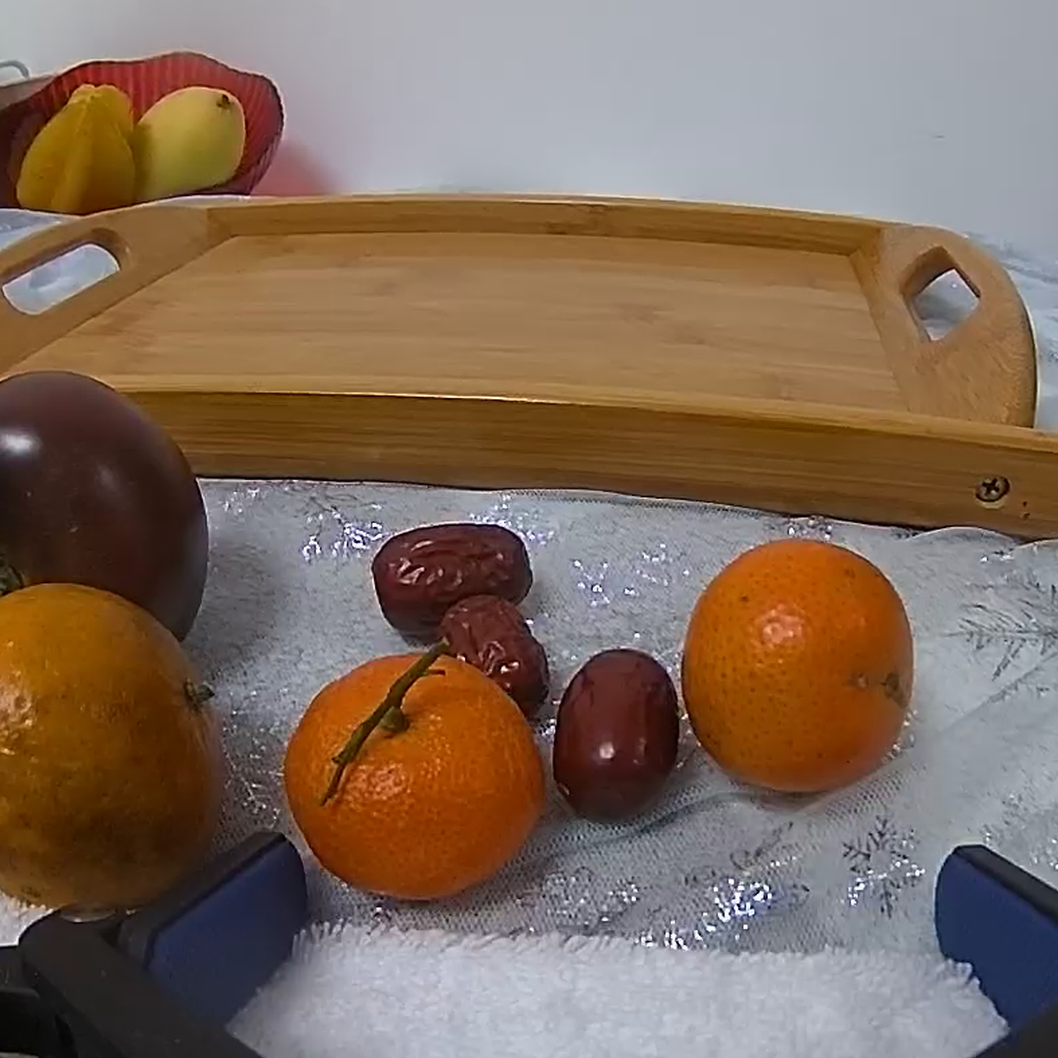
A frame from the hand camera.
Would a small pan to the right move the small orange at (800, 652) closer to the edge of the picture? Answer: No.
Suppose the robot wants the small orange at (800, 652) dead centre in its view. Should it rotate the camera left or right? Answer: Right.
